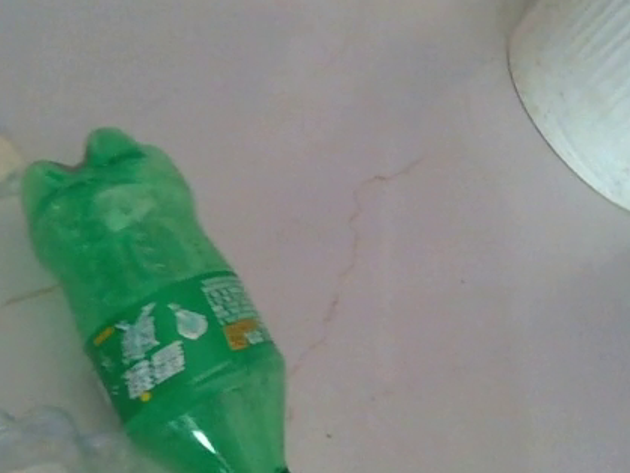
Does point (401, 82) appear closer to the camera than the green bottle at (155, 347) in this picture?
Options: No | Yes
No

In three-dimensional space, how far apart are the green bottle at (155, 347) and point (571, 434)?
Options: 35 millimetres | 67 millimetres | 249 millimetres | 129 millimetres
249 millimetres

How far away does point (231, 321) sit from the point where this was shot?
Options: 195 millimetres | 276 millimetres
195 millimetres

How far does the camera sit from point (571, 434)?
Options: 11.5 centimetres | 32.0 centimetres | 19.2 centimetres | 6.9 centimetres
32.0 centimetres

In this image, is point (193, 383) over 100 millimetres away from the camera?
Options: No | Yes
Yes

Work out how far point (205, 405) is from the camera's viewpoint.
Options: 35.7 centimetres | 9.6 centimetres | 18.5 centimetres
18.5 centimetres

